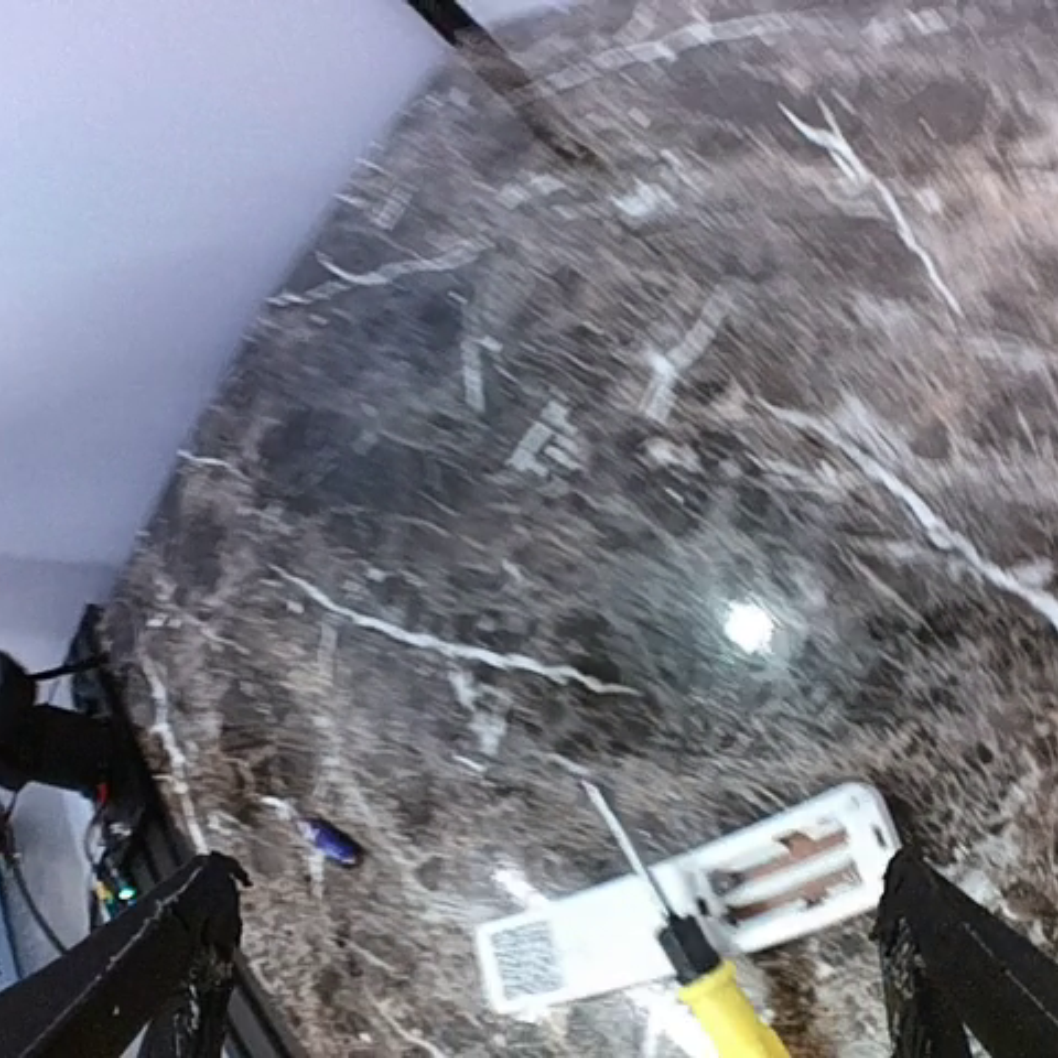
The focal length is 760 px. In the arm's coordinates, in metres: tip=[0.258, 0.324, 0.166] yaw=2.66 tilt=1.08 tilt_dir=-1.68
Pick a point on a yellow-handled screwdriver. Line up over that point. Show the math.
Yellow-handled screwdriver: at (721, 1008)
Going straight down, the gripper lands at: (820, 904)
Gap right in the image: about -0.028 m
Gap up in the image: about -0.028 m
Image right, in the arm's axes = (cos(yaw), sin(yaw)) = (cos(2.66), sin(2.66)) = (-0.886, 0.463)
Image up, in the arm's axes = (-sin(yaw), cos(yaw)) = (-0.463, -0.886)
Move = gap right * image right + gap up * image up = -0.028 * (-0.886, 0.463) + (-0.028) * (-0.463, -0.886) = (0.038, 0.012) m
New position = tip + move = (0.258, 0.324) + (0.038, 0.012) = (0.296, 0.336) m
Length of the move = sqrt(0.038^2 + 0.012^2) = 0.040 m
Already lined up (within 0.02 m)? 0.040 >= 0.02, so no
